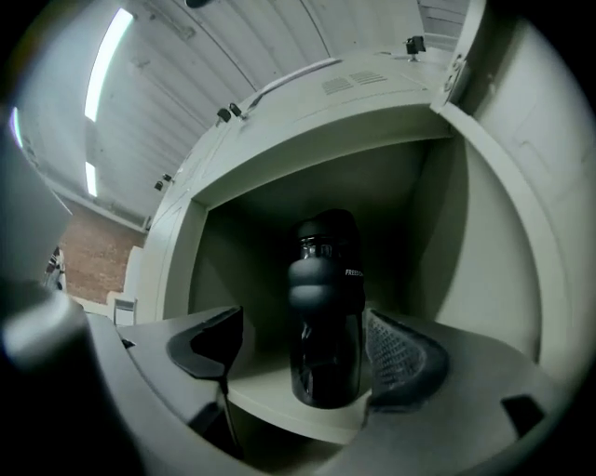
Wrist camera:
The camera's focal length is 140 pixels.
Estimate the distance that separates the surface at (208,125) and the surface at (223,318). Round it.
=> About 83 inches.
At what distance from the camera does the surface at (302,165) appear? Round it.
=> Roughly 4 inches.
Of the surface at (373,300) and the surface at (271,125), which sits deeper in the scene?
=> The surface at (373,300), I'd say.
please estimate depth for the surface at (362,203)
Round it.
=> 8 inches from the camera.
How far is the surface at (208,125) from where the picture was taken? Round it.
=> 48 inches, roughly.
